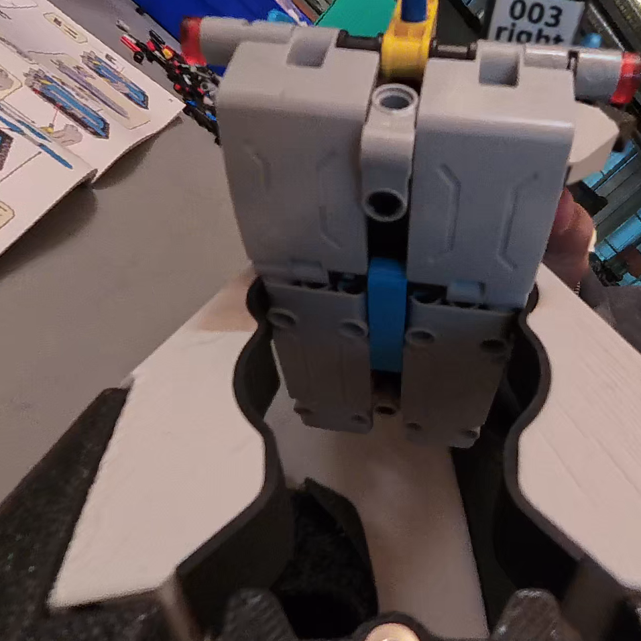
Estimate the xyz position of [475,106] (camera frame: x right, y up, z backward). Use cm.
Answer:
(2.4, 3.3, -7.9)

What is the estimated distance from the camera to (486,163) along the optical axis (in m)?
0.081

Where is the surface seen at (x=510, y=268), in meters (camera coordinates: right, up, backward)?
(0.036, 0.010, -0.096)

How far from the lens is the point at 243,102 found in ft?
0.280

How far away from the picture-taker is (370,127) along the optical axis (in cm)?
8.1

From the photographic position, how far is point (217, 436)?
0.084 meters

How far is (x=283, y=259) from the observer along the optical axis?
0.354 feet

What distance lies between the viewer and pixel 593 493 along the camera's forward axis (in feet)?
0.223

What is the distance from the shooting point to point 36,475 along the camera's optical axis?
0.081 metres

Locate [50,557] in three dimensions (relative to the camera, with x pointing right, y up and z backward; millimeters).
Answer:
(-31, -28, -71)

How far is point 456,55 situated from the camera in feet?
0.291

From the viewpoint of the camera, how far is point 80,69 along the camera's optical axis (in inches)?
14.26
